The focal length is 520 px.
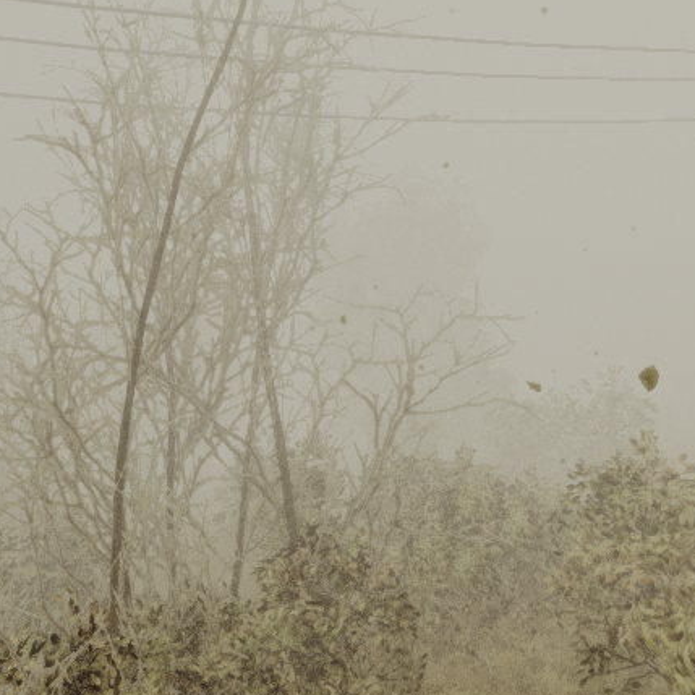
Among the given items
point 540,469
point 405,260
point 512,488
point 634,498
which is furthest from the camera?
point 405,260

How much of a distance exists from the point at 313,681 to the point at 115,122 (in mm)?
7826

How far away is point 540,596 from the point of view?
10.3 m

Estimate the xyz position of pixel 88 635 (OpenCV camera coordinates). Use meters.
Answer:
(-2.45, 2.70, 5.22)

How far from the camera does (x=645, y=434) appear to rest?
23.0 ft

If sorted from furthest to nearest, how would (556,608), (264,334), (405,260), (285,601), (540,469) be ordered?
1. (405,260)
2. (540,469)
3. (556,608)
4. (264,334)
5. (285,601)

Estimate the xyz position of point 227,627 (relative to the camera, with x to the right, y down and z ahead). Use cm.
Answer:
(-154, 357, 707)

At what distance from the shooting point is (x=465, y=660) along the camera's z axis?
8738 millimetres

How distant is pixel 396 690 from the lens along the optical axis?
25.0 feet

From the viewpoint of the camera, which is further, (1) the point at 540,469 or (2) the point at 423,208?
(2) the point at 423,208

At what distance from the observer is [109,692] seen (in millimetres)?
5020

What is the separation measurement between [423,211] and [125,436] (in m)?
29.4

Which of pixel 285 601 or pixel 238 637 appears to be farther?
pixel 285 601

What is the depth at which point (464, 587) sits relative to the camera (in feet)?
30.4

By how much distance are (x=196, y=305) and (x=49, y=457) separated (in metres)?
2.10

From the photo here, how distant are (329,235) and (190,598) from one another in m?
29.9

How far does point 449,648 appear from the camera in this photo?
345 inches

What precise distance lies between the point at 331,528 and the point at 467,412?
23.1 metres

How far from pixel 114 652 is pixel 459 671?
4.83 m

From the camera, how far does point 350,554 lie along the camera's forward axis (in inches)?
295

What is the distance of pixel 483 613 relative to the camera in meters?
9.53

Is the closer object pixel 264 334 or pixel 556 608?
pixel 264 334
